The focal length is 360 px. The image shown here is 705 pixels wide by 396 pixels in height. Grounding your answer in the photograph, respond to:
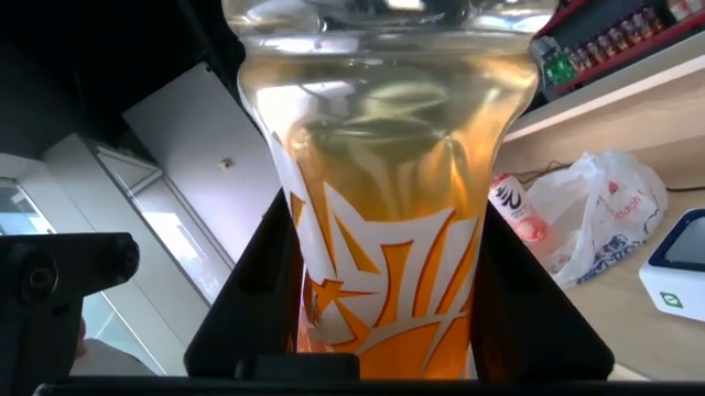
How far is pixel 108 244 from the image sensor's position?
189mm

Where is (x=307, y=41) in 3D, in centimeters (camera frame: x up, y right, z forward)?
(3.1, -0.9, 7.0)

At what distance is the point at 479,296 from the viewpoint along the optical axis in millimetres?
91

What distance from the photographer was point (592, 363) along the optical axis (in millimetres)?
66

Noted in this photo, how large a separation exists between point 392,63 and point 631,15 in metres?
2.653

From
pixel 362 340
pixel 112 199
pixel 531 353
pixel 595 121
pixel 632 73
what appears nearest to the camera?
pixel 531 353

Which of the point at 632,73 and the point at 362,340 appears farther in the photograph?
the point at 632,73

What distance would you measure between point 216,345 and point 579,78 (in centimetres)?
272.2

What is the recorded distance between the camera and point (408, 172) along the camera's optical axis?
7.3 cm

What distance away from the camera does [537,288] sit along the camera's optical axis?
0.081 m

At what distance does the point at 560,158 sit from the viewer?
3.495 feet

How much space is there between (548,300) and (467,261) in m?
0.018

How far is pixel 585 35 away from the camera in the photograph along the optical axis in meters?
2.478

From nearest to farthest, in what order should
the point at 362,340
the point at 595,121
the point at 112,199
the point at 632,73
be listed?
the point at 362,340
the point at 632,73
the point at 595,121
the point at 112,199

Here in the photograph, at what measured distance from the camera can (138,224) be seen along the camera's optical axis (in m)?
2.045

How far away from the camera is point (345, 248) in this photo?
80mm

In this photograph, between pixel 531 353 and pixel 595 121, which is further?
pixel 595 121

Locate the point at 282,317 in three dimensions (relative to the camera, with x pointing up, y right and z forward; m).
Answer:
(-0.025, -0.015, 0.077)

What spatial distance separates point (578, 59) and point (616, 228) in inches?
85.33

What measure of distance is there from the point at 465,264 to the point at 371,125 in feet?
0.128

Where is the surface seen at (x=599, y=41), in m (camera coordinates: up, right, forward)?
(0.956, 1.490, 2.163)

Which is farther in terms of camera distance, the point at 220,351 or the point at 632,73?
the point at 632,73
